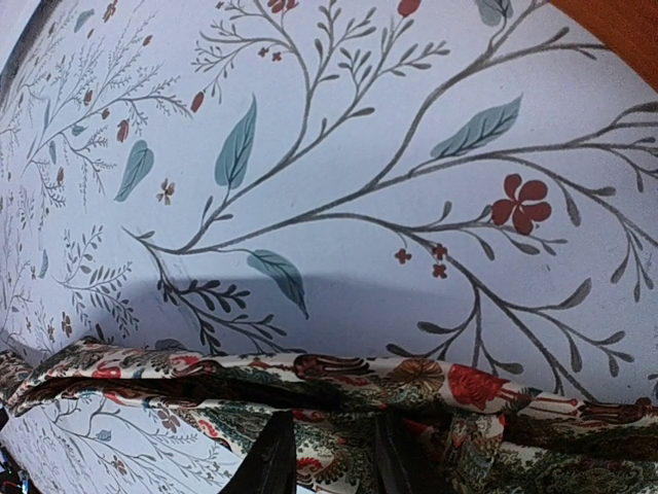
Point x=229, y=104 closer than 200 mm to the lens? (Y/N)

Y

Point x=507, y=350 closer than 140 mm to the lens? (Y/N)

Y

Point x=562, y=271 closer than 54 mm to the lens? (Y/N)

N

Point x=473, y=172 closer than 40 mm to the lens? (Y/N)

N

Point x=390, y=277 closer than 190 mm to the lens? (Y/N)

Y

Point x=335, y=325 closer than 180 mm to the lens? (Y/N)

Y

